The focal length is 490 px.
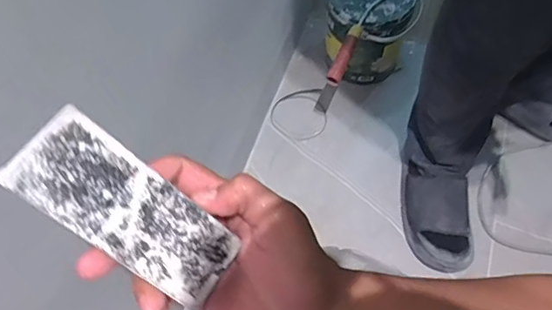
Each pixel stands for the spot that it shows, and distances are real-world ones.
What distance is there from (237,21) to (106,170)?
0.620 m

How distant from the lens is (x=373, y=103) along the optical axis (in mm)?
1024

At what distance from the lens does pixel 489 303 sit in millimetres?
330

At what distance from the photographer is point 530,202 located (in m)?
0.904

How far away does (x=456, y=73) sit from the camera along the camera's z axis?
617 mm

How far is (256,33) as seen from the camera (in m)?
0.880

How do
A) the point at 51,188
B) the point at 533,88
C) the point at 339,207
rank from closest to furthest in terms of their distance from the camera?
the point at 51,188 < the point at 533,88 < the point at 339,207

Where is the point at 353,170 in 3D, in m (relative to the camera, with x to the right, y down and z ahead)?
(0.154, 0.029, 0.953)

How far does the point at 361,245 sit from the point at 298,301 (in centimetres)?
66.0

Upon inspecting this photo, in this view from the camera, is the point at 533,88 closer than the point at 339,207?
Yes

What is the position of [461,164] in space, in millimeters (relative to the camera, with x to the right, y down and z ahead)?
(330, 16, 846)

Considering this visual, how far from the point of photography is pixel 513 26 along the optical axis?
49.1 centimetres

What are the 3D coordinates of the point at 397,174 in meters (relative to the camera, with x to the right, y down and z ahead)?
(0.234, 0.037, 0.927)

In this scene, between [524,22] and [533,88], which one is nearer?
[524,22]

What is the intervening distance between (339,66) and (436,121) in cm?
18.3

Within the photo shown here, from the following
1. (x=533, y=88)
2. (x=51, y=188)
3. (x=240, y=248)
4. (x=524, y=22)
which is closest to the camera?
(x=51, y=188)

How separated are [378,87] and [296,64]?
187 millimetres

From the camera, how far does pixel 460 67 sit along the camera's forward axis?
1.962 feet

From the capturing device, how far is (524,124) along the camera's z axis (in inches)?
37.82

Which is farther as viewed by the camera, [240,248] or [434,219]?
[434,219]

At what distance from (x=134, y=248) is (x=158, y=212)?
2.2 cm

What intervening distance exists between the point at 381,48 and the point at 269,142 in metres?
0.296

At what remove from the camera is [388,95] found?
1.032 m
